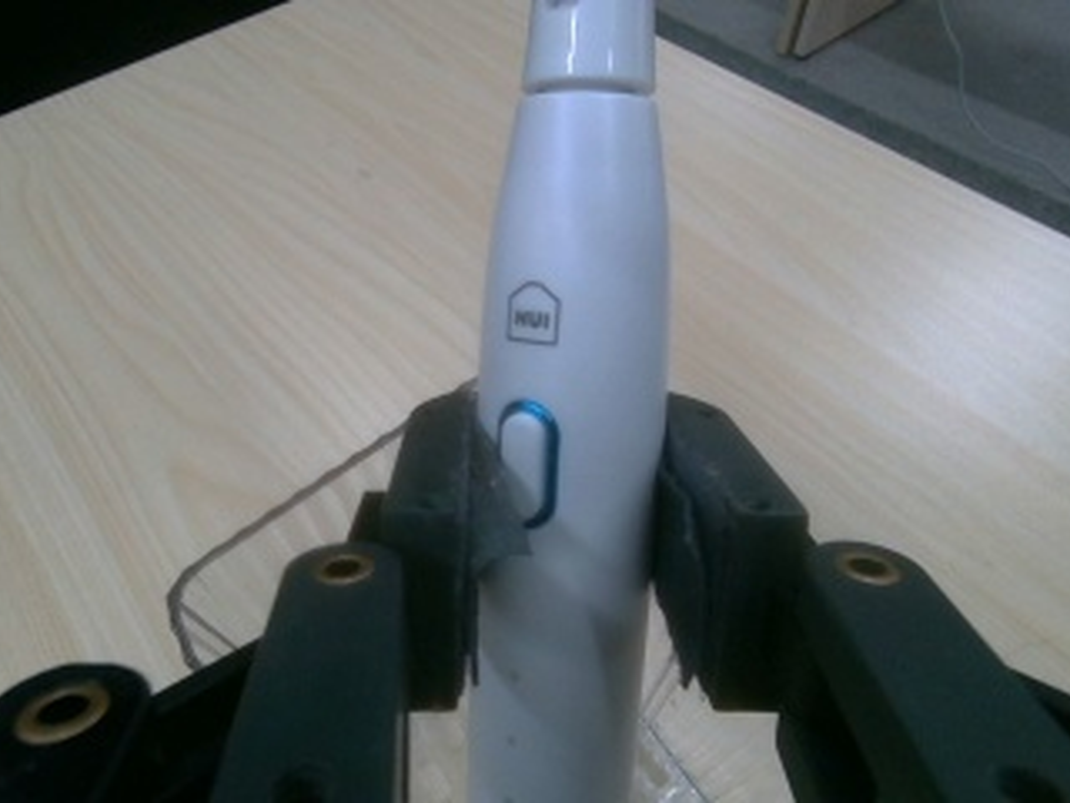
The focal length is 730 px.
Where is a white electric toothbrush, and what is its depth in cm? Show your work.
Location: (570, 393)
Opposite edges: (479, 399), (662, 404)
Apparent span = √((662 - 479)² + (404 - 399)²) = 183 px
True span ≈ 2.3 cm
Depth = focal length × true span / apparent span = 730 × 2.3 / 183 = 9.2 cm
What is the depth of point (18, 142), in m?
0.39
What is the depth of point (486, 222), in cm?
33.4
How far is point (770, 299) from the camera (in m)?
0.30
